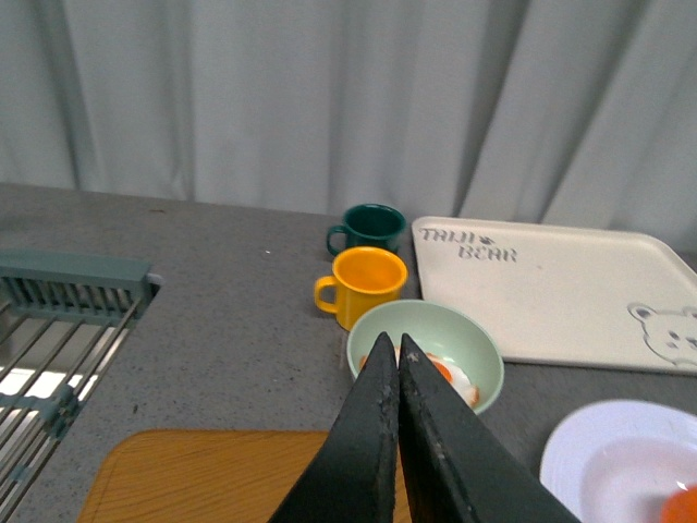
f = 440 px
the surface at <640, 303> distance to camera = 539 millimetres.
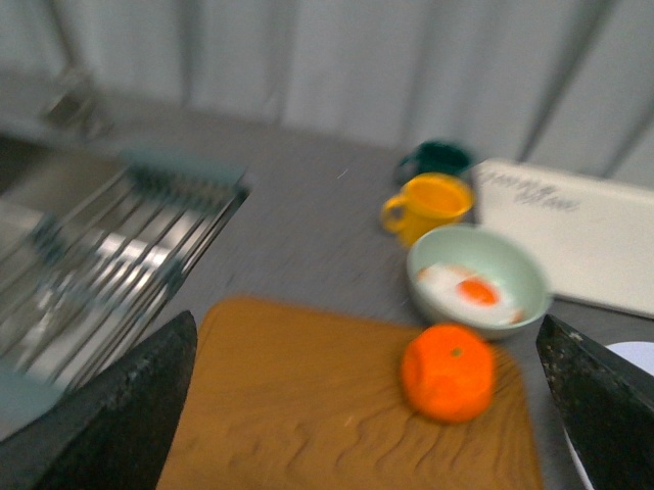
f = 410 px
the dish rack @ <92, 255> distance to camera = 511 millimetres.
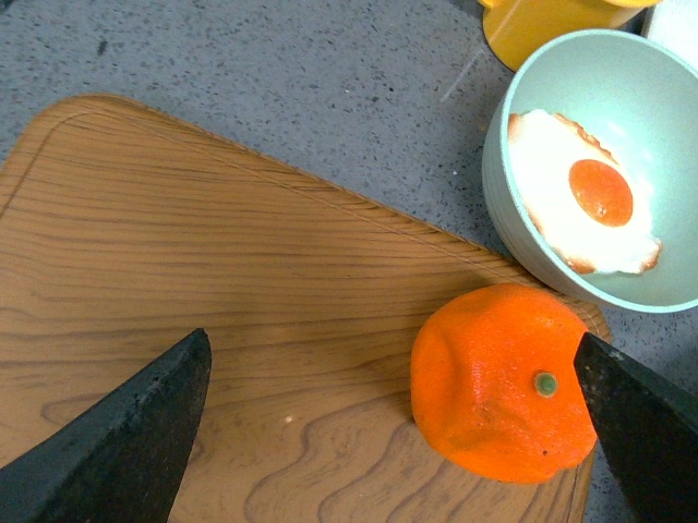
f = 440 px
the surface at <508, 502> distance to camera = 194 millimetres.
